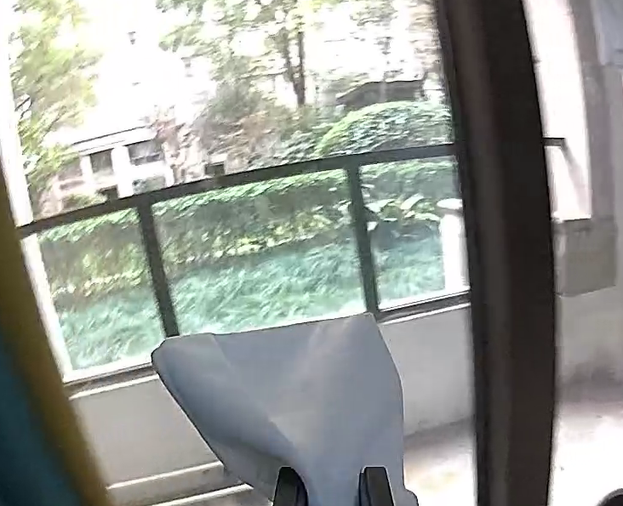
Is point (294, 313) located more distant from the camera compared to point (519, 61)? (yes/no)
Yes.

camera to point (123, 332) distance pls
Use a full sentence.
In camera coordinates, point (123, 332) has a depth of 176 cm.

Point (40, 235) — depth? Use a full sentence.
From the viewpoint of this photo, point (40, 235) is 166 cm away.

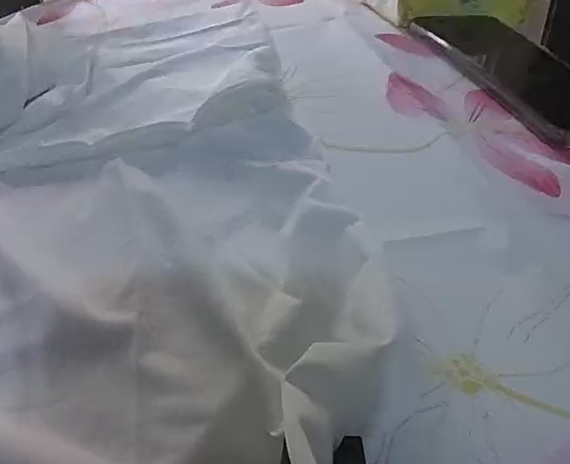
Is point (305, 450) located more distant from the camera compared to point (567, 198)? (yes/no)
No.

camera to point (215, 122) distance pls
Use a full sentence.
In camera coordinates, point (215, 122) has a depth of 23 cm.

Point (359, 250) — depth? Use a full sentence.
From the viewpoint of this photo, point (359, 250) is 17 cm away.

